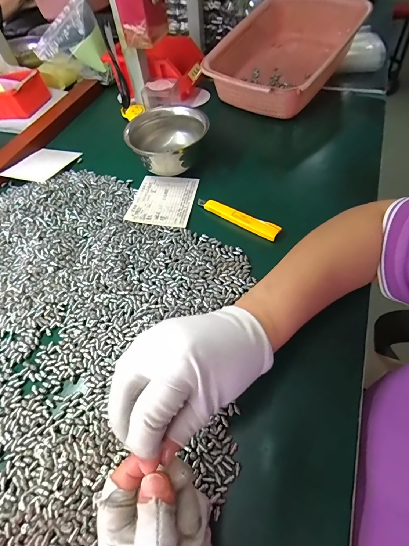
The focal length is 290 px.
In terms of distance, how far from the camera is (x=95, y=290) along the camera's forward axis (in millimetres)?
350

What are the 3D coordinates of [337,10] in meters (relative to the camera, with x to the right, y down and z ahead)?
(0.253, -0.499, 0.552)

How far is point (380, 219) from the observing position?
0.931ft

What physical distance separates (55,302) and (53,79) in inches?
20.51

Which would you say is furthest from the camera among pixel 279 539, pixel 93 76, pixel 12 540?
pixel 93 76

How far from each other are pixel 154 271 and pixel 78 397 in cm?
16.0

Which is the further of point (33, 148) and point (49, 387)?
point (33, 148)

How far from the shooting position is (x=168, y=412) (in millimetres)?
172

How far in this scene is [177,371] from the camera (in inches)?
6.91

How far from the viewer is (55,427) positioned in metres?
0.272

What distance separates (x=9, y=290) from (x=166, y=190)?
0.822ft

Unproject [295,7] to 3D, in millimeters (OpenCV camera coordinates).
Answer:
(183, -531, 581)

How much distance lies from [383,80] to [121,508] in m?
0.777

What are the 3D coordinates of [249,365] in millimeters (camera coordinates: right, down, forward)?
(32, 66, 206)

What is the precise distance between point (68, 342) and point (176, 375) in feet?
0.648

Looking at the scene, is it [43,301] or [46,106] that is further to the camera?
[46,106]

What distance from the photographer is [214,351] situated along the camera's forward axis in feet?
0.611

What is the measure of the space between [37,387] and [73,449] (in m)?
0.079

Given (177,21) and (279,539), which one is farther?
(177,21)

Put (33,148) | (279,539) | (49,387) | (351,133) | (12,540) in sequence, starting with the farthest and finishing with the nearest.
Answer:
(33,148) → (351,133) → (49,387) → (279,539) → (12,540)

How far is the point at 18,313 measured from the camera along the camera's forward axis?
1.125ft

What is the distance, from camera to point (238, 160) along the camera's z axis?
1.725 ft

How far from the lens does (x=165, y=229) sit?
40.0 centimetres
